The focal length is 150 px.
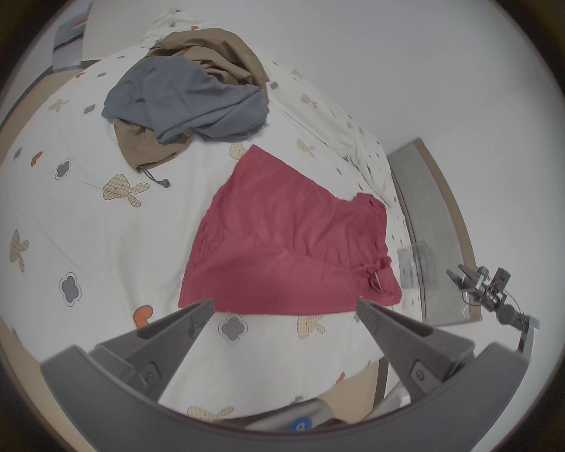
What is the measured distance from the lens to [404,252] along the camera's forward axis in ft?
2.127

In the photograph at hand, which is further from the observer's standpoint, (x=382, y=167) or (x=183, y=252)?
(x=382, y=167)

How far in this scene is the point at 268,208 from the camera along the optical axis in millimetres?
312

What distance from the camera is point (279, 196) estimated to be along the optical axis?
1.105 ft

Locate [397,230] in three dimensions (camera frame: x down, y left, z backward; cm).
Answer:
(2.1, -69.8, -79.0)

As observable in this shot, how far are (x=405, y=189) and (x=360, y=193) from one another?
0.942m

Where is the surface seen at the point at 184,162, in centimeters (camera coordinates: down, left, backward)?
(-12.3, 18.7, -24.6)

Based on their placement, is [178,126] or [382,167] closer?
[178,126]

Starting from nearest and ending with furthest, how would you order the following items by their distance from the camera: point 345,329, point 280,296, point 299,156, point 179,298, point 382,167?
1. point 179,298
2. point 280,296
3. point 345,329
4. point 299,156
5. point 382,167

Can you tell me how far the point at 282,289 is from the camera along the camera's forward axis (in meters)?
0.267

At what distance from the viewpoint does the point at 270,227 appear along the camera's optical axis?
0.987 feet

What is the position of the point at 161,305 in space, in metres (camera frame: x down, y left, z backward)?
(0.110, 0.169, -0.164)

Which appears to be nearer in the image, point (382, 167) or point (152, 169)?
point (152, 169)

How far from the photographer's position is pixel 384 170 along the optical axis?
0.821 meters

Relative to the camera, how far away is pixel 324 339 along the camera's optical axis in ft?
0.949

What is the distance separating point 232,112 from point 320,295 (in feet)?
1.396

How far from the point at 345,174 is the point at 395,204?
0.448 metres

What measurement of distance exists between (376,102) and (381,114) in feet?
0.389

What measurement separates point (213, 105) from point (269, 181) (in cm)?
19.6

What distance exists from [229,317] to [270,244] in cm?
14.6

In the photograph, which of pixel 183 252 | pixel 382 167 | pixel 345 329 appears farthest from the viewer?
pixel 382 167

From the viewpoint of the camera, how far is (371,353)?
35.5 centimetres

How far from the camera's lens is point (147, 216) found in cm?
18.8
